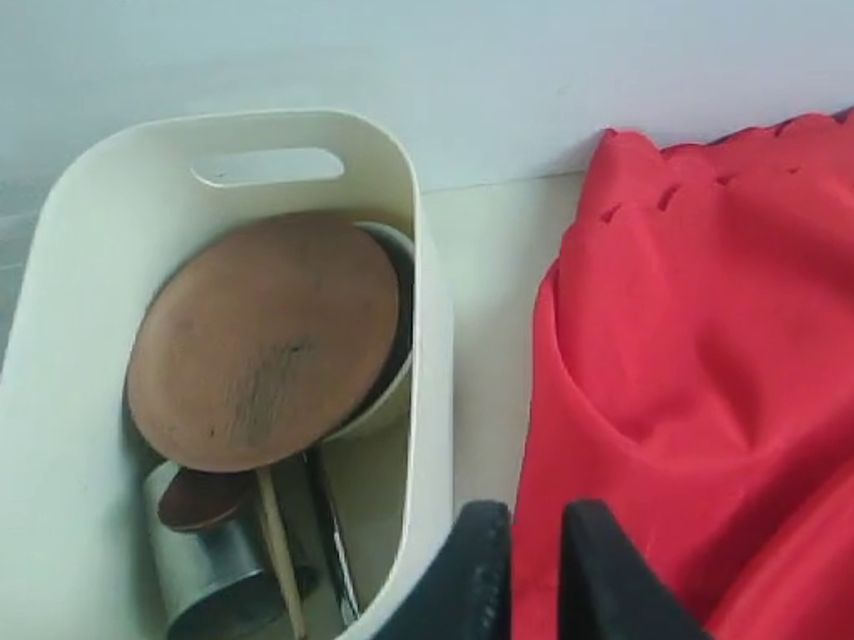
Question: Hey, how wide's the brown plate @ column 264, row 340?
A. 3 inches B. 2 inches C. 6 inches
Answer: C

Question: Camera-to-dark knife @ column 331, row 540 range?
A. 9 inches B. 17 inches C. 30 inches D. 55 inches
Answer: B

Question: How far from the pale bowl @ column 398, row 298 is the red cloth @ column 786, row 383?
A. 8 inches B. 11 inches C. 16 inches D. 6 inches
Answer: A

